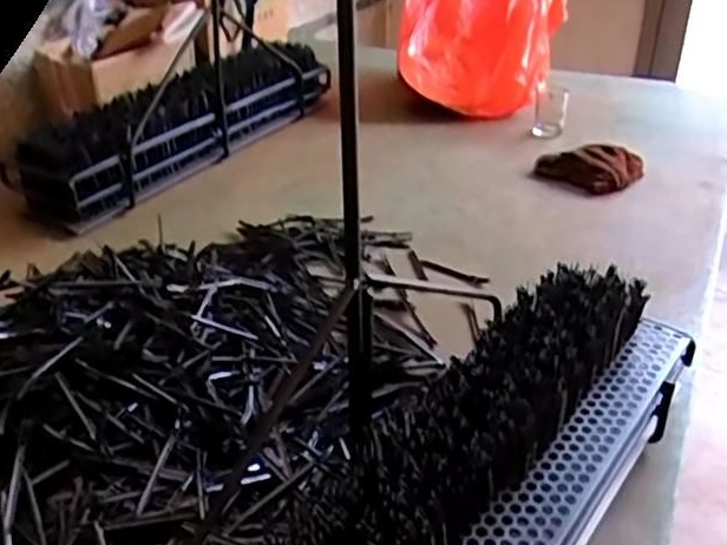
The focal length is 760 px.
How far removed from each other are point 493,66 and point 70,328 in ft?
2.799

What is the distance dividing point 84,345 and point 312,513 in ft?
0.933

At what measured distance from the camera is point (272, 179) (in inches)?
44.40

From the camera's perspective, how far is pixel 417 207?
1022 mm

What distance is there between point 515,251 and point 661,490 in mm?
376

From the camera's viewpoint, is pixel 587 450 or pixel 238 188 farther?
pixel 238 188

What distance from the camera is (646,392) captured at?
0.617m

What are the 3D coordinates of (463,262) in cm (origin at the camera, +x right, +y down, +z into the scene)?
(12.0, -1.2, 91.3)

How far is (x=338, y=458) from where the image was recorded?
0.623 meters

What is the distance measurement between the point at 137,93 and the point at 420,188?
45.2cm

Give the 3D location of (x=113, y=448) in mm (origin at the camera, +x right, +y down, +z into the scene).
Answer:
(-199, 141, 602)

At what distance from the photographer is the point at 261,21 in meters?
1.384

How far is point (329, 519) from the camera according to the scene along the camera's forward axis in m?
0.452

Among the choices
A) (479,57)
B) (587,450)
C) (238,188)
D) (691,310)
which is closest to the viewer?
(587,450)

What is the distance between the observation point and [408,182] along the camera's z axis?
3.490ft

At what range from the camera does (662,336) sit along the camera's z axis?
67.2 cm

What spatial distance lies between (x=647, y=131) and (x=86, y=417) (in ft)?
3.100

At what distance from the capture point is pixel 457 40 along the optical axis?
127.9 cm

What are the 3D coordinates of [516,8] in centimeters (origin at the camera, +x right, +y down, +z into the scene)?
(25.3, -43.7, 125.3)

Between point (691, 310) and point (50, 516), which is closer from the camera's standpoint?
point (50, 516)

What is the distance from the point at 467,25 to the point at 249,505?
0.942 m

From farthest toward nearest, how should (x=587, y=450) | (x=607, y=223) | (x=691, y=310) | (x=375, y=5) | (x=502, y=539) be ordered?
(x=375, y=5) > (x=607, y=223) > (x=691, y=310) > (x=587, y=450) > (x=502, y=539)

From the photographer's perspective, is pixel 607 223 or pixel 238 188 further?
pixel 238 188
